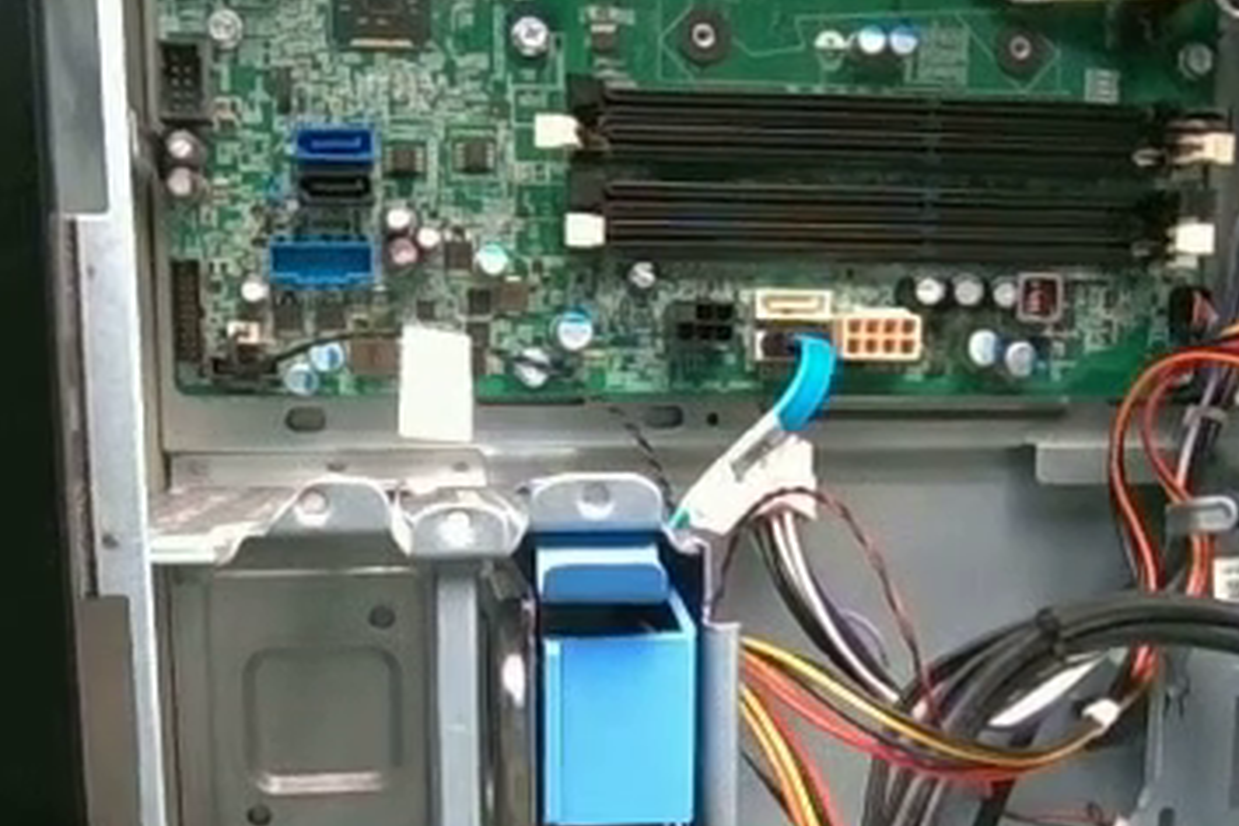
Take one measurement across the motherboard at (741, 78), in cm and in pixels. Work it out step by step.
True size: about 24.3 cm
Edges: (155, 78), (1212, 78)
Apparent size = 1212 - 155 = 1057 px
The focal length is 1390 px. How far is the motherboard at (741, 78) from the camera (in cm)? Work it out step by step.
Depth = focal length * true size / apparent size = 1390 * 24.3 / 1057 = 32.0 cm
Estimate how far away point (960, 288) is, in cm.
32.0
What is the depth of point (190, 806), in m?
0.336
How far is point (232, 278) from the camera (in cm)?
30.4
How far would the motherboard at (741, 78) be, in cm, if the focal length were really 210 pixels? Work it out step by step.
Depth = focal length * true size / apparent size = 210 * 24.3 / 1057 = 4.8 cm
